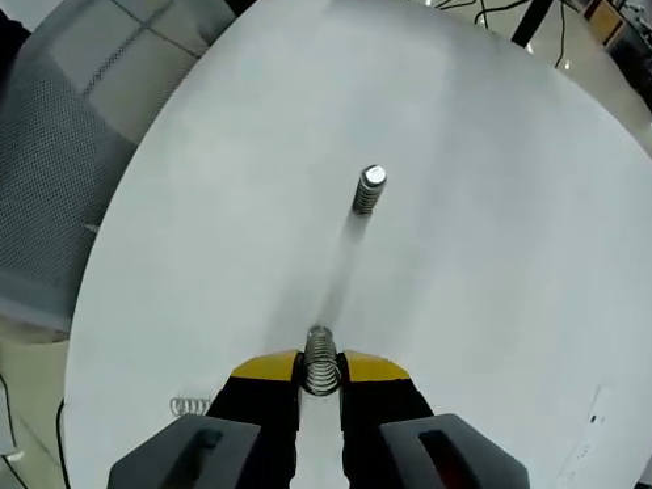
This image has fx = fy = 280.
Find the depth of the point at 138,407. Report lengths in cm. 16.8
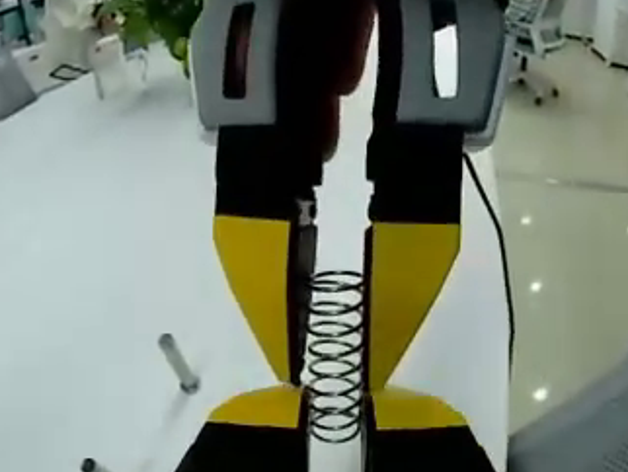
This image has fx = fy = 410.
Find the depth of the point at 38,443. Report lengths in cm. 24.0
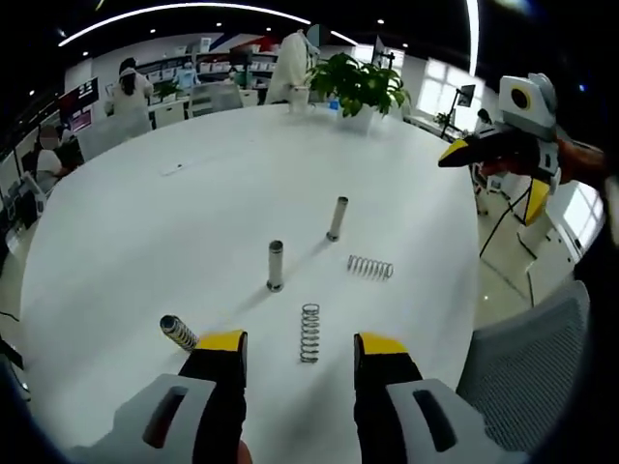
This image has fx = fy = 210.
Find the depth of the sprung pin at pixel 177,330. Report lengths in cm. 10.3
